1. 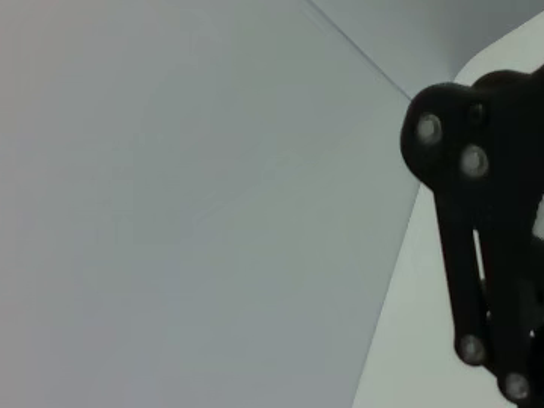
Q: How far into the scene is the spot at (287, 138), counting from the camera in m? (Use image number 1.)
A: Approx. 0.587m.
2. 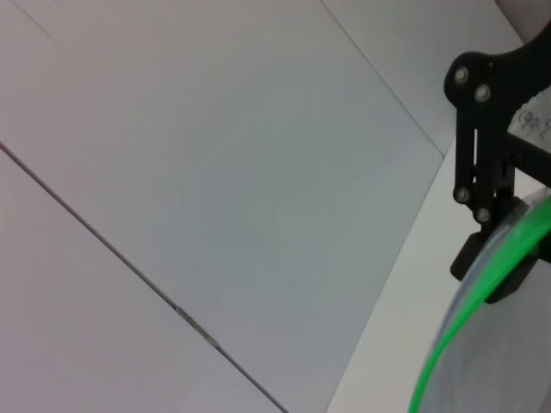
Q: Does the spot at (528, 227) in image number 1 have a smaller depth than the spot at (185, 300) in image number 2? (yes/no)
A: Yes.
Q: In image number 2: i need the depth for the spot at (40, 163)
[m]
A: Approx. 0.410m.
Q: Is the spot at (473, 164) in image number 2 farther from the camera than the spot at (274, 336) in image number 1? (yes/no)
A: No.
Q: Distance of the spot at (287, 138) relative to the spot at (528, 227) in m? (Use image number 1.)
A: Approx. 0.471m.
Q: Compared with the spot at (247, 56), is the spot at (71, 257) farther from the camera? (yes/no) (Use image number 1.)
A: No.
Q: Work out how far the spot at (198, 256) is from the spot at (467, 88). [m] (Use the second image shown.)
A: Approx. 0.360m.
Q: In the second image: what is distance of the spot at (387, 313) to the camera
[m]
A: Approx. 0.570m.
